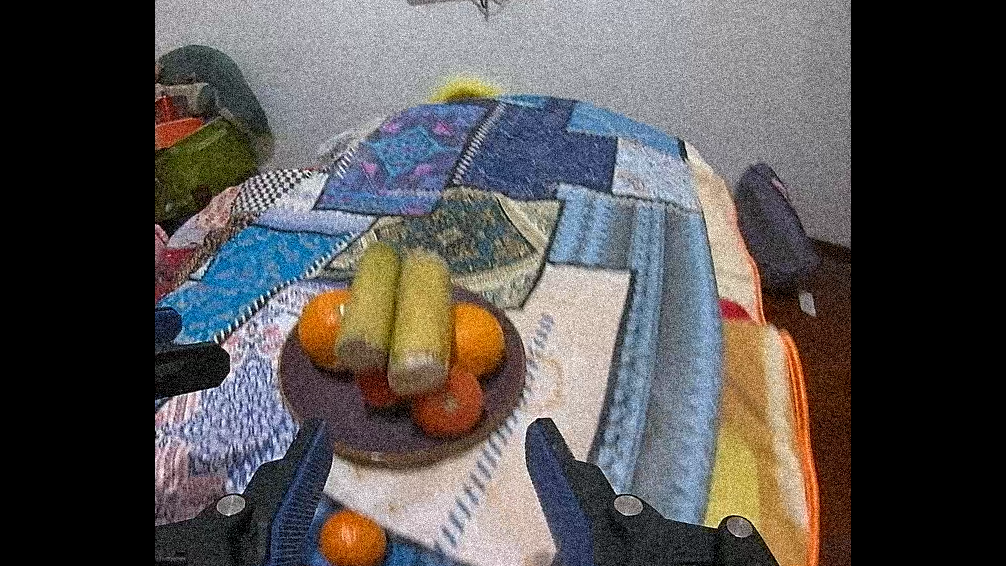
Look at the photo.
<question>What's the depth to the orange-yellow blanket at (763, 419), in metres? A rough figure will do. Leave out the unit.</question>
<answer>0.23</answer>
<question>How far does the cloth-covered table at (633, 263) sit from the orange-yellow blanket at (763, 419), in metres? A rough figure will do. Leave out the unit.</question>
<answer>0.21</answer>
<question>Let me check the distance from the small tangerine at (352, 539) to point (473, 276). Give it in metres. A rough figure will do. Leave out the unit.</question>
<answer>0.29</answer>
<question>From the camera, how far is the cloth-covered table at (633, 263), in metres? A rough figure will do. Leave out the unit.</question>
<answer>0.40</answer>
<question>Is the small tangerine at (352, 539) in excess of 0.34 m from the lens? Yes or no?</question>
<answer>no</answer>
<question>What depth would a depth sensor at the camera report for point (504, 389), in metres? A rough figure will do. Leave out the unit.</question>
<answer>0.29</answer>
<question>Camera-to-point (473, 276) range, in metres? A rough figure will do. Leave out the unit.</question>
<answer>0.41</answer>
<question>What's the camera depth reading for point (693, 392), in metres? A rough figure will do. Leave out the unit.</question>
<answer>0.25</answer>
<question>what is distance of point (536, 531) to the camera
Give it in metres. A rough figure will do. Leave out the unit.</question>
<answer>0.21</answer>
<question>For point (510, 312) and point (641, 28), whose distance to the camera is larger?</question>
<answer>point (641, 28)</answer>
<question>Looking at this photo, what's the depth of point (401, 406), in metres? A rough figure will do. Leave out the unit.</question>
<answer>0.28</answer>
